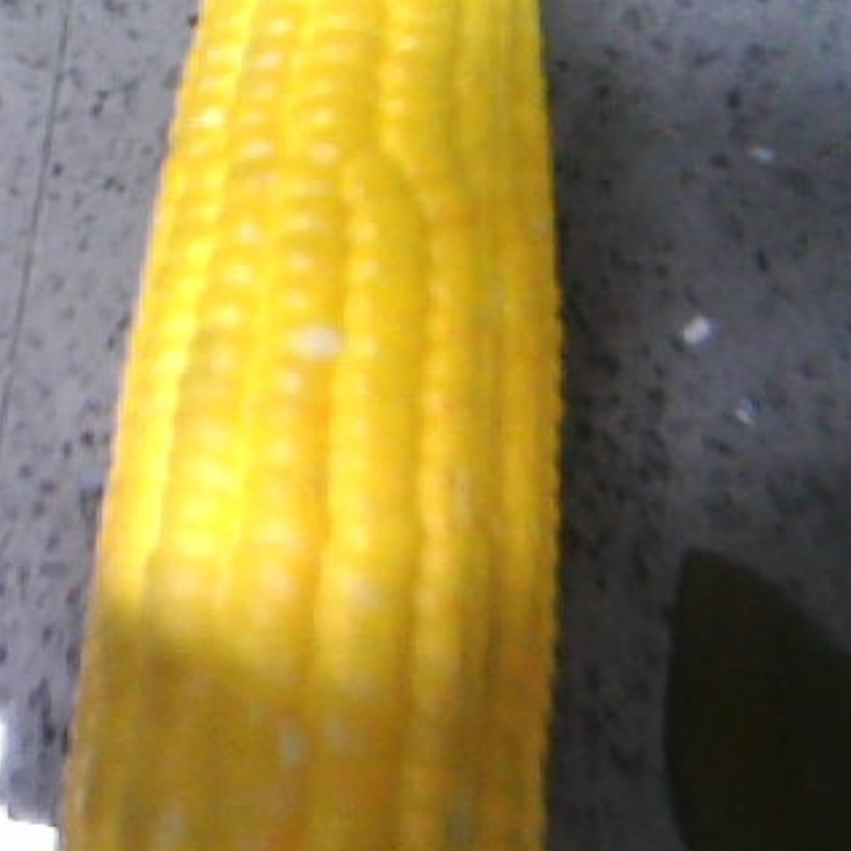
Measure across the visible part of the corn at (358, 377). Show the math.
Real span ≈ 4.6 cm
Opposite edges: (127, 365), (556, 389)
Span in pixels = √((556 − 127)² + (389 − 365)²) = 430 px
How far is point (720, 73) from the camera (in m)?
0.18
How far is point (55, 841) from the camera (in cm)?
16.9
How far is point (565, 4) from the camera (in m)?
0.18
